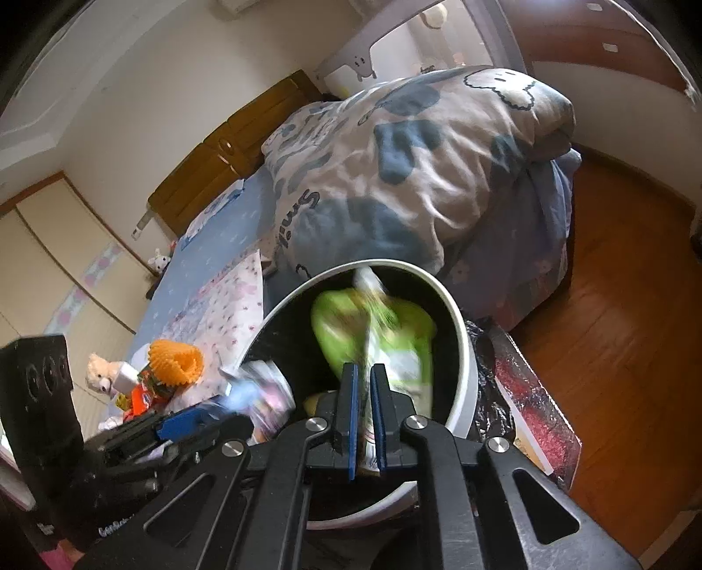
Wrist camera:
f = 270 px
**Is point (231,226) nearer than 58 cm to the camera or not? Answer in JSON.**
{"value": false}

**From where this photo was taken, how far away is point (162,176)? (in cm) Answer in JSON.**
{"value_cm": 177.3}

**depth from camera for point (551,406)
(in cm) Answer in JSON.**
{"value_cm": 36.5}

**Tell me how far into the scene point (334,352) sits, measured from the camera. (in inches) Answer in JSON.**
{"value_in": 5.4}

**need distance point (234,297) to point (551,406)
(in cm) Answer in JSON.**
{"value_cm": 56.5}

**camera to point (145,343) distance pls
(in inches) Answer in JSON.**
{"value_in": 35.3}

